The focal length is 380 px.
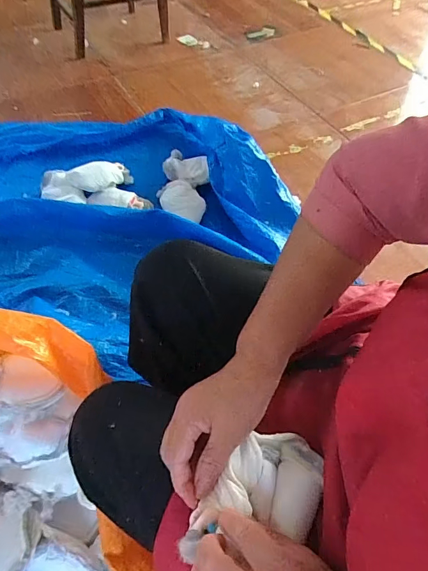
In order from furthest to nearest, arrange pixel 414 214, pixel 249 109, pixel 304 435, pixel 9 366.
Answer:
pixel 249 109
pixel 9 366
pixel 304 435
pixel 414 214

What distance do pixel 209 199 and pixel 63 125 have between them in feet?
1.757

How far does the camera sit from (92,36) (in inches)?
60.98

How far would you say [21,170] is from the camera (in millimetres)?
1133

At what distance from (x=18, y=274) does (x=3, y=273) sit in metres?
0.036

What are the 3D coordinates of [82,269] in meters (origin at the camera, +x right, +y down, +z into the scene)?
(-0.332, -0.039, 0.966)

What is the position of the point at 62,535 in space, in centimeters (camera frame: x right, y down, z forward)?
(-21.7, 35.7, 54.8)

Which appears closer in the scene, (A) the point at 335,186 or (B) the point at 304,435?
(A) the point at 335,186

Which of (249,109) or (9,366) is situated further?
(249,109)

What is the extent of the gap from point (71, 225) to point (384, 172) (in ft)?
2.830

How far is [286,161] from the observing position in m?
1.254

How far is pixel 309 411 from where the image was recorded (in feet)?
1.264

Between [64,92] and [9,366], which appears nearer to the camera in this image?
[9,366]

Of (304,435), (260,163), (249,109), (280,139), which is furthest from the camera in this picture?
(249,109)

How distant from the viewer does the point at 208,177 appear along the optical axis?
108.9 centimetres

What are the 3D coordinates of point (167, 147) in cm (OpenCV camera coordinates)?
(-14.7, -43.4, 120.5)

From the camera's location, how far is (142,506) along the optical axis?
0.436 meters

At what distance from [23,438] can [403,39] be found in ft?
7.318

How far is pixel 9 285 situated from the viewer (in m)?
0.936

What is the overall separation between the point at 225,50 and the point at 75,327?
1.314 metres

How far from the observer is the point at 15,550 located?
20.38 inches

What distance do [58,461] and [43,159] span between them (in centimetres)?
91.2

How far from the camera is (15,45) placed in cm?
139.5
